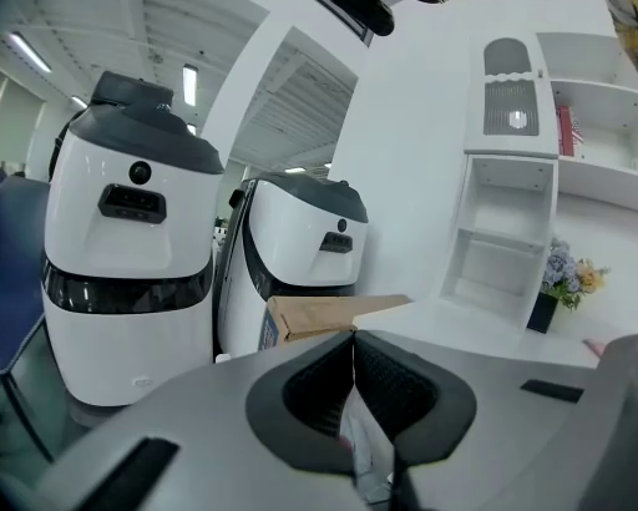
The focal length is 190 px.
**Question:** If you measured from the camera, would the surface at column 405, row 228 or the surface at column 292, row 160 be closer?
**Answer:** The surface at column 405, row 228

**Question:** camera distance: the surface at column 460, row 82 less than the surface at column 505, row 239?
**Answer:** No

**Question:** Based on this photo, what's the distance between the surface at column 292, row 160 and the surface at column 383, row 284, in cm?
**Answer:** 475.8 cm

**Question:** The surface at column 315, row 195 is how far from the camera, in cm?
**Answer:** 62.8 cm

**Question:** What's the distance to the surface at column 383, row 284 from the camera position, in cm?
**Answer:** 93.5 cm

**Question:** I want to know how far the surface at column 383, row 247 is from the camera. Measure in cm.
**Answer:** 96.1 cm

